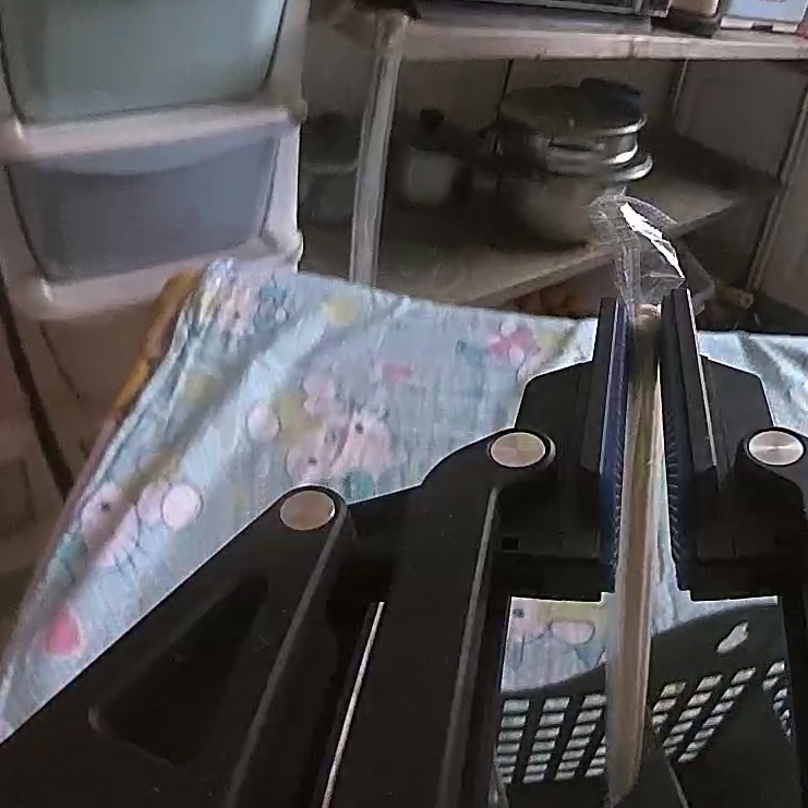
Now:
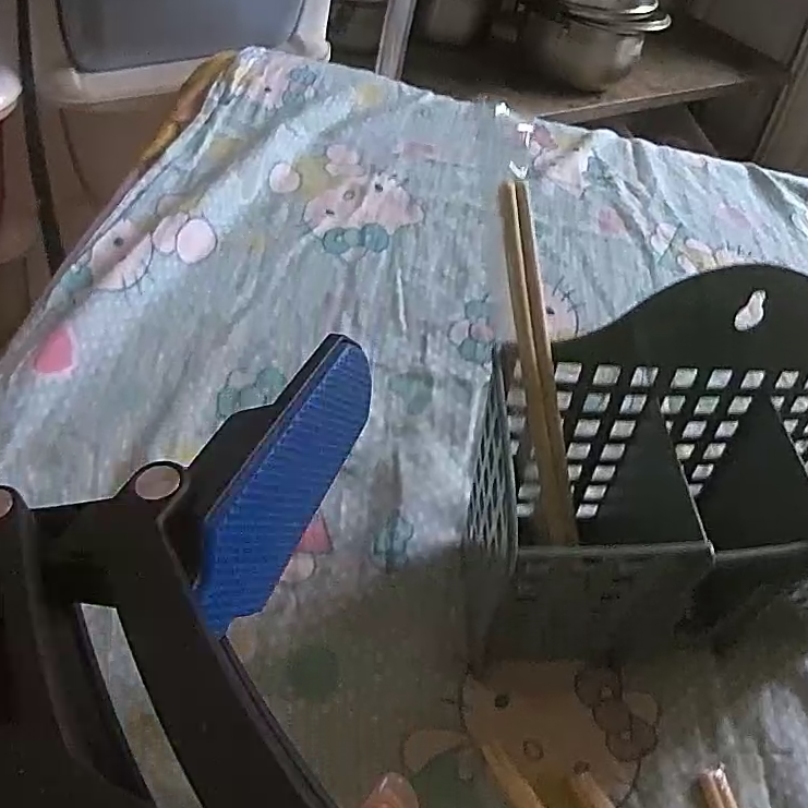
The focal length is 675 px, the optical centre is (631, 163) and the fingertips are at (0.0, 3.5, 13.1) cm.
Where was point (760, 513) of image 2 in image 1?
[750, 789]
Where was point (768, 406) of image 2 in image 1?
[758, 690]
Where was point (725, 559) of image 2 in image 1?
out of view
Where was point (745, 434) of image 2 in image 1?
[736, 715]
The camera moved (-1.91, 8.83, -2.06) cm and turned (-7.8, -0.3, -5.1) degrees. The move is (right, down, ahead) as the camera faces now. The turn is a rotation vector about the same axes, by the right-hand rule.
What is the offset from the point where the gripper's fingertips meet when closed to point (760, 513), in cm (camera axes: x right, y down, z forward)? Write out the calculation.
Same point in image 1: (750, 789)
Lens distortion: too large to triangulate
Depth by eye ≈ 23.4 cm
Right of the camera ≈ 5.0 cm
Down from the camera ≈ 13.6 cm
Offset = (right, down, depth) − fingertips = (5.0, 13.6, 23.4) − (0.0, 3.5, 13.1) = (5.0, 10.1, 10.3) cm
Between the fingers? no
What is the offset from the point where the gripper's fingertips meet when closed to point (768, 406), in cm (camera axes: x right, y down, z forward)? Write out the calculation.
Same point in image 1: (758, 690)
Lens distortion: too large to triangulate
Depth by eye ≈ 25.0 cm
Right of the camera ≈ 5.4 cm
Down from the camera ≈ 9.6 cm
Offset = (right, down, depth) − fingertips = (5.4, 9.6, 25.0) − (0.0, 3.5, 13.1) = (5.4, 6.1, 11.9) cm
Between the fingers? no
